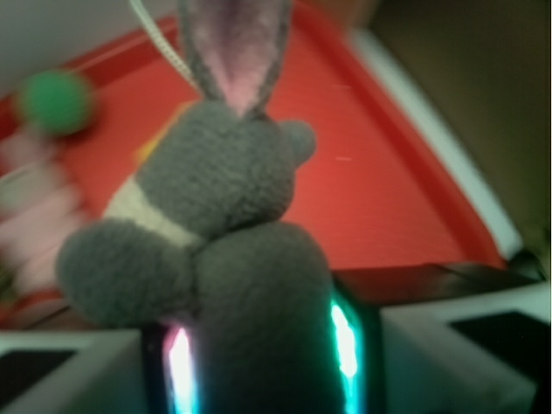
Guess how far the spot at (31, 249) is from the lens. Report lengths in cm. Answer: 14.6 centimetres, roughly.
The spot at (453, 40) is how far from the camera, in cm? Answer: 17.3 centimetres or so.
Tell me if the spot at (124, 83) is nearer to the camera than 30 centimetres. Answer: yes
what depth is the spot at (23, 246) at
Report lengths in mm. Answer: 145 millimetres.
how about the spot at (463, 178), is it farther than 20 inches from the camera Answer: no
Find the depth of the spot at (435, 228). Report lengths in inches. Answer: Around 7.9 inches.
